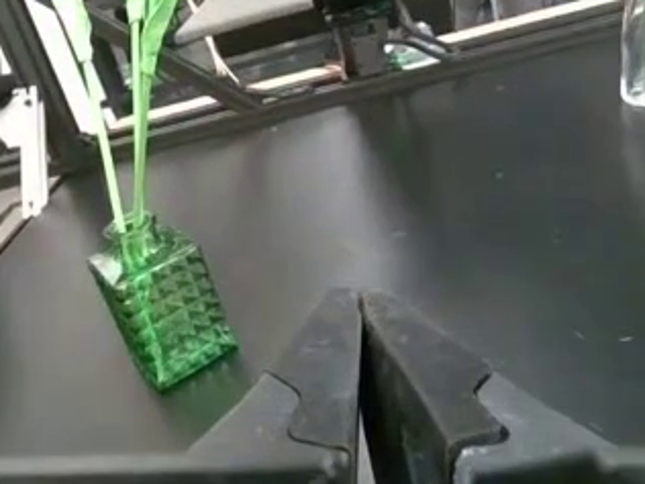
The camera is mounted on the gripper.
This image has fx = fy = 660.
**How far from the camera would you say the point at (209,35) is in cm? Reply in plain English.**
Approximately 104 cm.

**For this image, is the camera closer to the point at (207,411) or not, when compared with the point at (25,327)? (yes/no)**
yes

**Let me know whether the point at (286,382) is farther from the camera than 20 cm. (yes/no)**
no

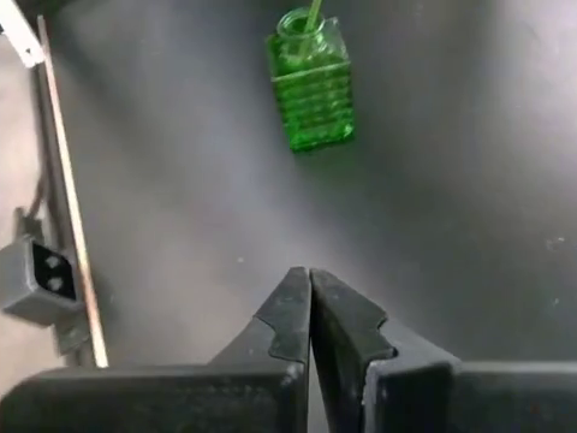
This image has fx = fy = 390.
**How far from the camera would you say the point at (349,205) is in cm? Reply in plain English.**
Approximately 28 cm.

**For this image, is the camera closer to the point at (150,363) or not, when compared with the point at (372,342)? (yes/no)**
no

**Let me know whether the point at (440,333) is farther from the camera than 10 cm. (yes/no)**
yes

